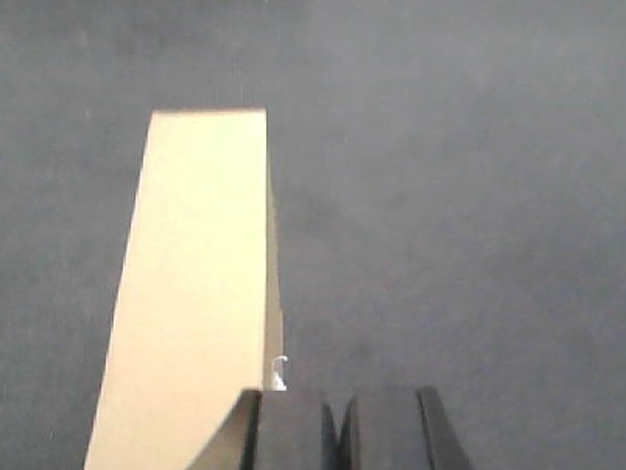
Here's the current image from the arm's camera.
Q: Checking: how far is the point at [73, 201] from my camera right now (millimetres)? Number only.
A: 521
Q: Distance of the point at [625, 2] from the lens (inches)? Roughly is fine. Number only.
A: 30
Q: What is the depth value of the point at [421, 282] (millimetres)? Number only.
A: 495
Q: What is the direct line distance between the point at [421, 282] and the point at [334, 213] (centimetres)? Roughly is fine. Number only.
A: 8
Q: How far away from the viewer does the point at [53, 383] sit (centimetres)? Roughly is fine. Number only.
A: 42
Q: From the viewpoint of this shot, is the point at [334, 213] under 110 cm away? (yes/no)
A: yes
